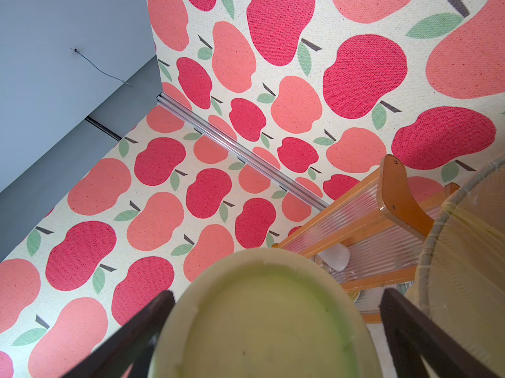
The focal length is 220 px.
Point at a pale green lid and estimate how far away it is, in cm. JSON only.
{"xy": [266, 327], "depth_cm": 8.3}
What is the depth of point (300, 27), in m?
0.426
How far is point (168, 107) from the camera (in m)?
0.857
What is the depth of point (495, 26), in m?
0.296
